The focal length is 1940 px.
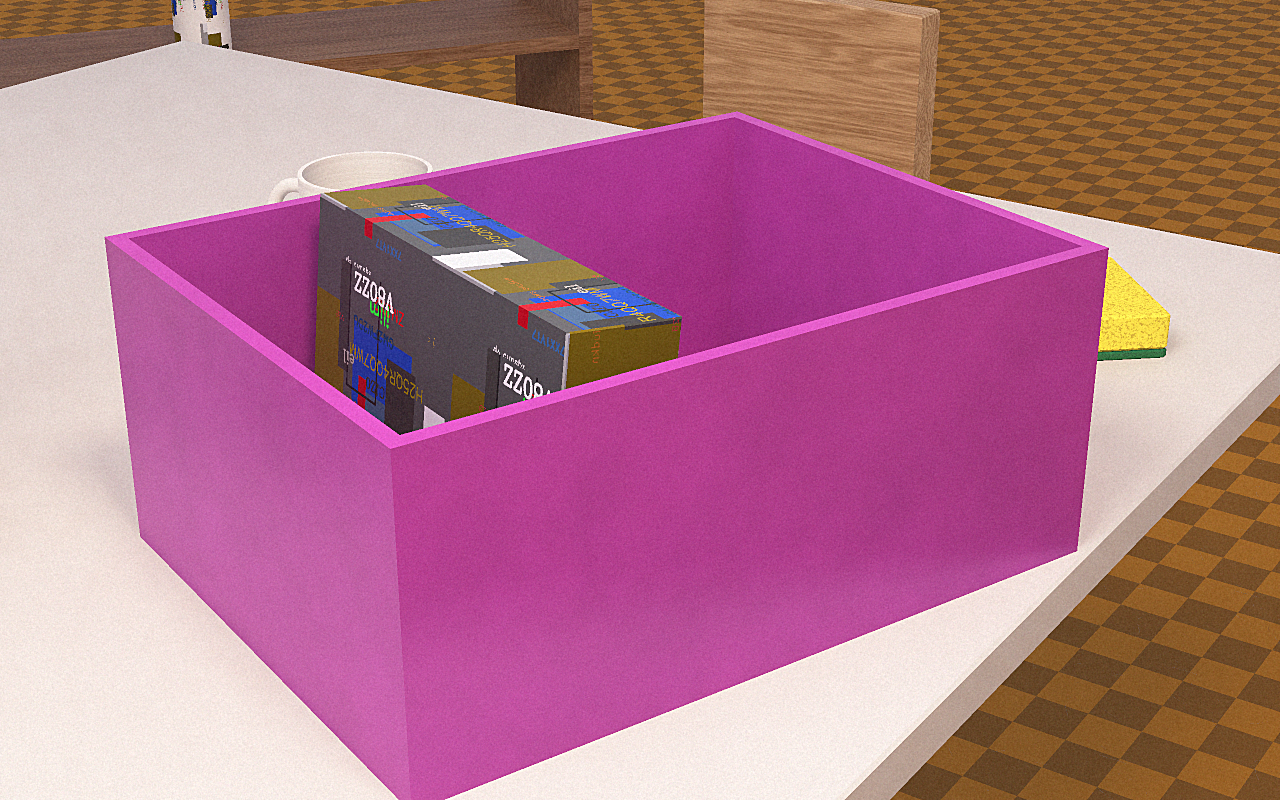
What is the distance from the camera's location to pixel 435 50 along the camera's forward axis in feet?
7.754

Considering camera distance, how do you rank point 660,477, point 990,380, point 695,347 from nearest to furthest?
point 660,477 → point 990,380 → point 695,347

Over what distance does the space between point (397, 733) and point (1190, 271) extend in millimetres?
820

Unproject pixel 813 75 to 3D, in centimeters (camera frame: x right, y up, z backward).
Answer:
(27.9, 52.3, -312.5)

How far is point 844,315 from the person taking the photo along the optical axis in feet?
2.871

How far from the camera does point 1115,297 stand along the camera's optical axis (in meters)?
1.280

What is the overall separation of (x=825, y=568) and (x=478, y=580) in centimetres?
19.6

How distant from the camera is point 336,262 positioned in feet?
3.282

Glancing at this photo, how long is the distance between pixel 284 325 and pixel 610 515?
0.291m

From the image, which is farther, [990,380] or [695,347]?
[695,347]

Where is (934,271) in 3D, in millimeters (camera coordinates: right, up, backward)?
(160, 70, -1054)

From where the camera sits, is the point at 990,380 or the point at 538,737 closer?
the point at 538,737

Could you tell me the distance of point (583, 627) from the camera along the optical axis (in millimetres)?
839

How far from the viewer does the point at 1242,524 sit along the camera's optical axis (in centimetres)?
246.3

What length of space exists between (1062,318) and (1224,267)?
519 mm

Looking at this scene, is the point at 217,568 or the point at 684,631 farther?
the point at 217,568

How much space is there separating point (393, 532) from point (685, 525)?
0.147 metres

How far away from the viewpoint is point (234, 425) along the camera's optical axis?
88.3 centimetres

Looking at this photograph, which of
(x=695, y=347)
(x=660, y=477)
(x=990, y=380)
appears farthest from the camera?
(x=695, y=347)

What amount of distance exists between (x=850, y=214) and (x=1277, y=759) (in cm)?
114.2

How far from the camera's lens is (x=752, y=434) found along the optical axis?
33.81 inches

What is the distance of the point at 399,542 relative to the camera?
0.766 meters

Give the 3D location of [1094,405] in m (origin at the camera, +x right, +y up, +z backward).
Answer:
(0.281, -0.003, -1.198)
